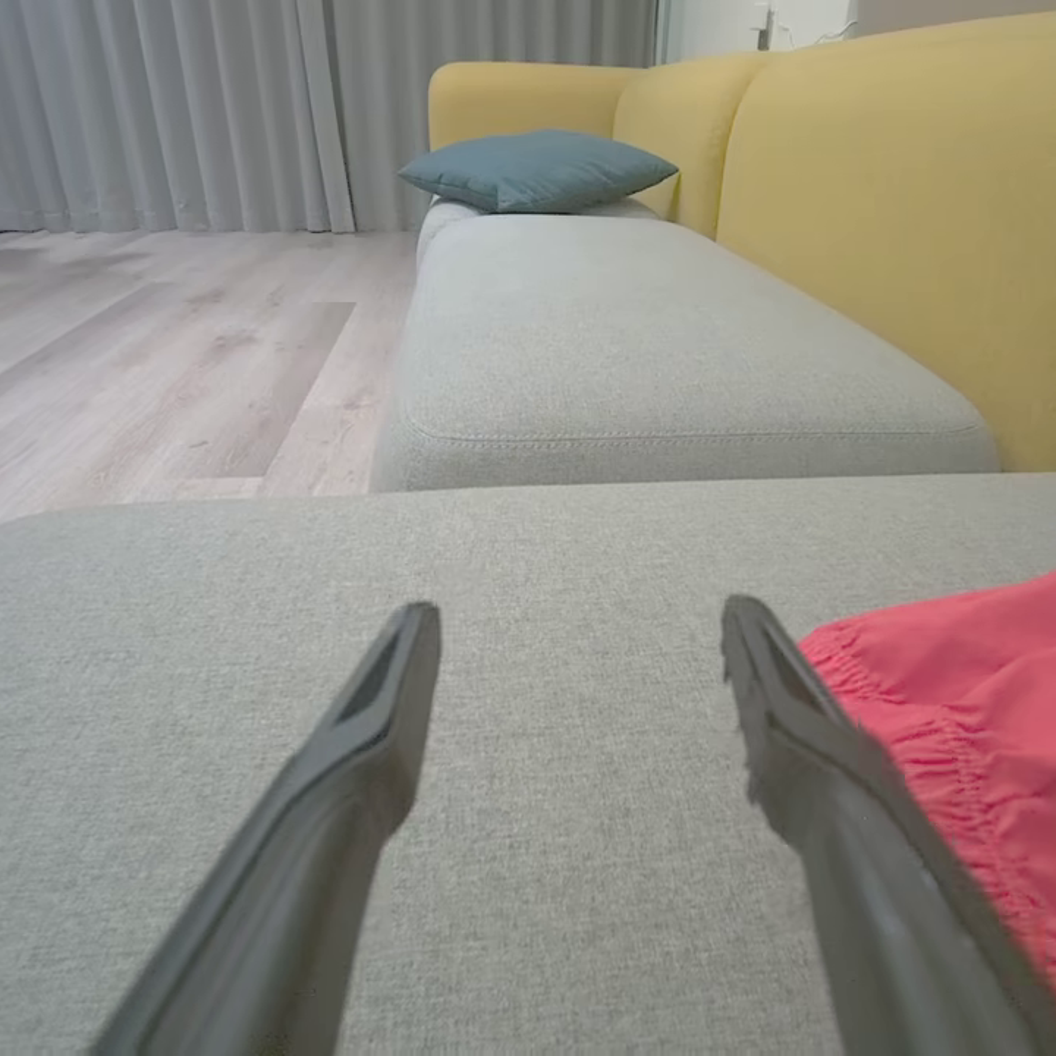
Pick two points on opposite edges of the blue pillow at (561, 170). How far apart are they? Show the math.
True size ≈ 65.1 cm
Endpoints: (401, 170), (676, 170)
Apparent size = 676 − 401 = 275 px
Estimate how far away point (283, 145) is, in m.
3.126
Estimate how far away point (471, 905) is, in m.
0.189
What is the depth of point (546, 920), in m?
0.186
